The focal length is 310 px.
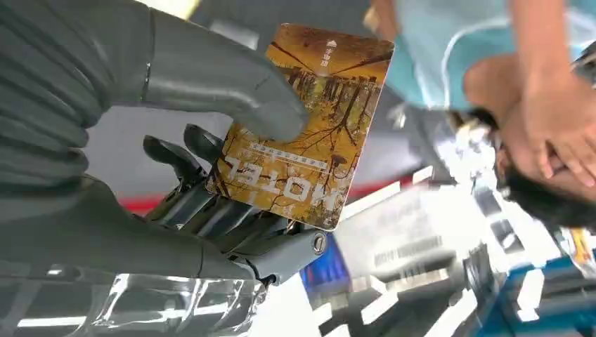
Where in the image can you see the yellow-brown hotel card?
(310,126)

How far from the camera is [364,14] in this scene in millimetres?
1794

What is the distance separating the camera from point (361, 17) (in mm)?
1800
